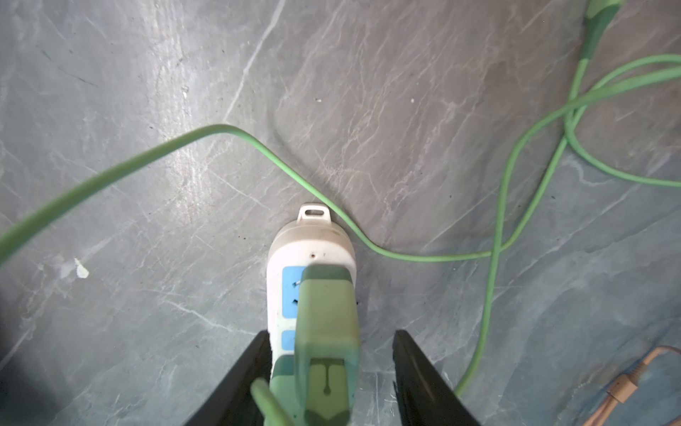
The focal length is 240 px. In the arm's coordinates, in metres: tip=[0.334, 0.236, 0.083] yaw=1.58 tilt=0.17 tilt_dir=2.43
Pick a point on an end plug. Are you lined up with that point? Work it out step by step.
End plug: at (327, 313)
Where the gripper would land: (334, 342)
Gap right in the image ≈ -0.001 m
Gap up in the image ≈ 0.004 m
Image right, in the arm's axes = (cos(yaw), sin(yaw)) = (cos(1.58), sin(1.58)) = (-0.009, 1.000)
Image up, in the arm's axes = (-sin(yaw), cos(yaw)) = (-1.000, -0.009)
Move = gap right × image right + gap up × image up = -0.001 × (-0.009, 1.000) + 0.004 × (-1.000, -0.009) = (-0.004, -0.001) m
Target = tip + move = (0.334, 0.236) + (-0.004, -0.001) = (0.330, 0.235) m
Length of the move = √((-0.004)² + (-0.001)²) = 0.004 m
Lined up (within 0.02 m)? 0.004 < 0.02, so yes
